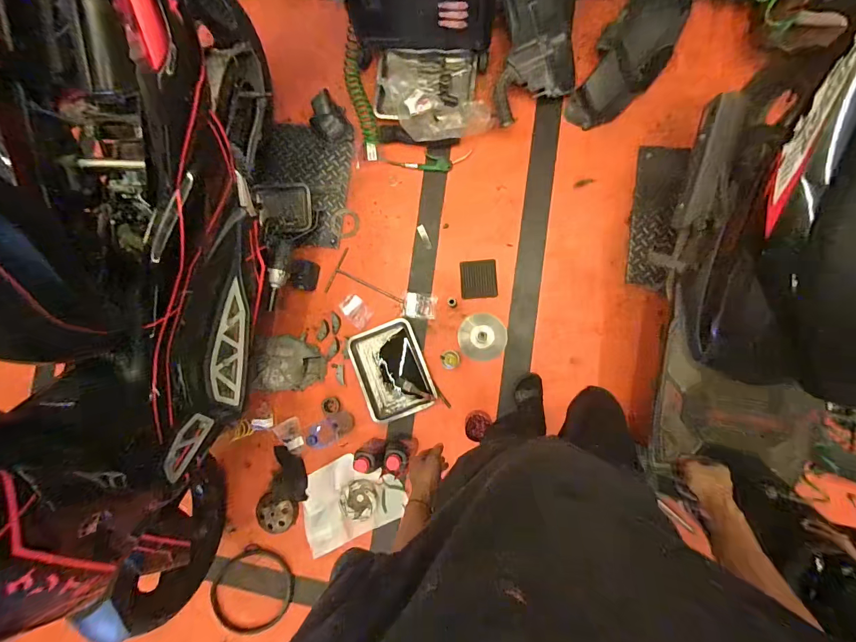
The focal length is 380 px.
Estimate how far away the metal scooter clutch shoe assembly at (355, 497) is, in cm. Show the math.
Endpoints: (358, 479), (358, 521)
Actual span ≈ 15.8 cm
Span in pixels = 521 − 479 = 42 px
Distance = focal length × actual span / span in pixels = 380 × 15.8 / 42 = 143.0 cm
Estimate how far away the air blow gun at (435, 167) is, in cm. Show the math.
Endpoints: (405, 167), (473, 152)
Actual span ≈ 26.8 cm
Span in pixels = √((473 − 405)² + (167 − 152)²) = 70 px
Distance = focal length × actual span / span in pixels = 380 × 26.8 / 70 = 145.5 cm
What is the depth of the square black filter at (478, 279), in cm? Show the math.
Endpoints: (478, 260), (478, 298)
Actual span ≈ 14.5 cm
Span in pixels = 298 − 260 = 38 px
Distance = focal length × actual span / span in pixels = 380 × 14.5 / 38 = 145.0 cm
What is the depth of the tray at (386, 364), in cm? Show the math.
Endpoints: (375, 327), (411, 415)
Actual span ≈ 36.3 cm
Span in pixels = √((411 − 375)² + (415 − 327)²) = 95 px
Distance = focal length × actual span / span in pixels = 380 × 36.3 / 95 = 145.2 cm
